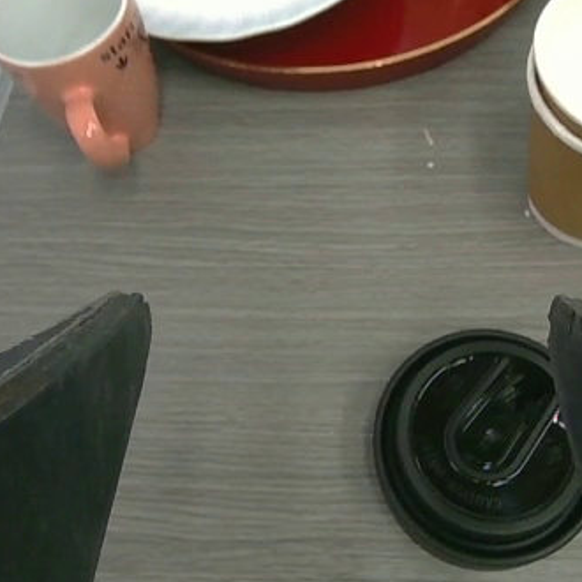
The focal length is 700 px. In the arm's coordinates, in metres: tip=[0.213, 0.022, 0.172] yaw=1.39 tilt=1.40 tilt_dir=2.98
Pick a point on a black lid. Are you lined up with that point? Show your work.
Black lid: at (477, 477)
Spot straight below the gripper: (373, 446)
Error right in the image: about 0.038 m
Error up in the image: about -0.013 m
Image right, in the arm's axes = (cos(yaw), sin(yaw)) = (cos(1.39), sin(1.39)) = (0.180, 0.984)
Image up, in the arm's axes = (-sin(yaw), cos(yaw)) = (-0.984, 0.180)
Move = error right * image right + error up * image up = 0.038 * (0.180, 0.984) + (-0.013) * (-0.984, 0.180) = (0.020, 0.035) m
Goal = tip + move = (0.213, 0.022) + (0.020, 0.035) = (0.233, 0.057) m
Length of the move = sqrt(0.020^2 + 0.035^2) = 0.040 m
Lined up (within 0.02 m)? 0.040 >= 0.02, so no
